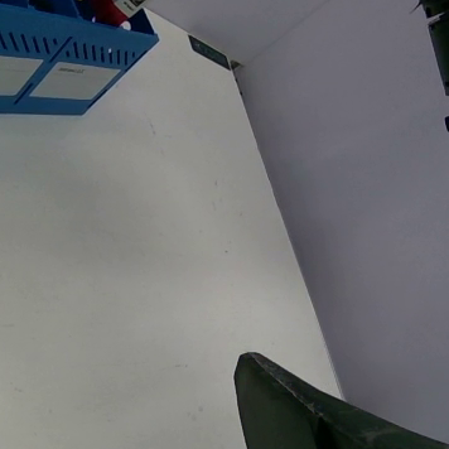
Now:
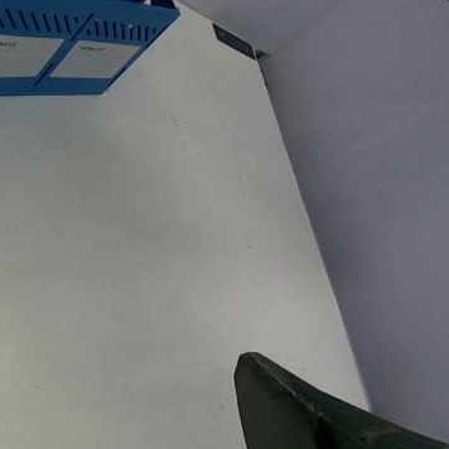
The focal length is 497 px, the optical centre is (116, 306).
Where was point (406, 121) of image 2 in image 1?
[375, 129]
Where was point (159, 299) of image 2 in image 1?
[138, 303]
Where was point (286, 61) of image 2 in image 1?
[260, 70]
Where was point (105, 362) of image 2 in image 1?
[85, 365]
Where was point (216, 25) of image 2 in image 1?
[192, 37]
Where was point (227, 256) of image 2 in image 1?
[205, 260]
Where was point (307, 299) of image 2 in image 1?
[283, 302]
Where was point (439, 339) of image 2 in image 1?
[411, 339]
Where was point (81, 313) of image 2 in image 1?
[61, 317]
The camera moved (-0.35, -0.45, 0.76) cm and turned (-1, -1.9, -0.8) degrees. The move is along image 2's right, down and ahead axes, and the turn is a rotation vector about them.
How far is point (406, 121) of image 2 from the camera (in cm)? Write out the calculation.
Same point in image 1: (375, 129)
Lens distortion: too large to triangulate
Depth ≈ 74.5 cm
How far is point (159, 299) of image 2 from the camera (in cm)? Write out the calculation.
Same point in image 1: (138, 303)
Lens distortion: small
Corrected for the turn = (138, 303) rotated by (1, 1.9, 0.8) degrees = (155, 295)
Parallax in x = 155 − 159 = -4 px, too small to triangulate
Depth ≈ 51.3 cm
